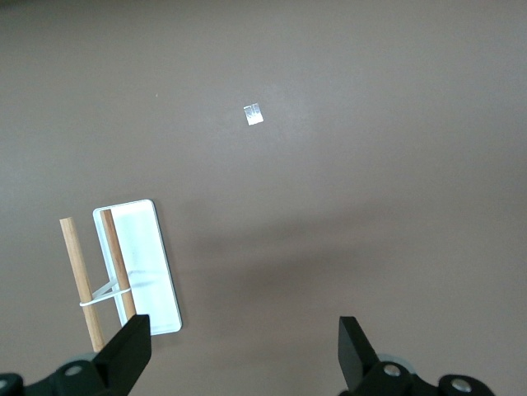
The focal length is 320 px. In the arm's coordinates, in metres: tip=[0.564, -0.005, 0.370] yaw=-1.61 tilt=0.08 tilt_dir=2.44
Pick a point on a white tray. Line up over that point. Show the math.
White tray: pixel (134, 218)
Going straight down, the gripper lands at: (271, 205)
Error right in the picture ≈ -0.230 m
Error up in the picture ≈ -0.019 m
Picture right, in the arm's axes = (cos(yaw), sin(yaw)) = (cos(-1.61), sin(-1.61)) = (-0.039, -0.999)
Picture up, in the arm's axes = (-sin(yaw), cos(yaw)) = (0.999, -0.039)
Move = error right · picture right + error up · picture up = -0.230 · (-0.039, -0.999) + (-0.019) · (0.999, -0.039) = (-0.010, 0.231) m
Goal = tip + move = (0.564, -0.005) + (-0.010, 0.231) = (0.554, 0.226) m
Distance to move = √((-0.010)² + 0.231²) = 0.231 m
Lined up before moving (within 0.02 m)? 0.231 ≥ 0.02, so no
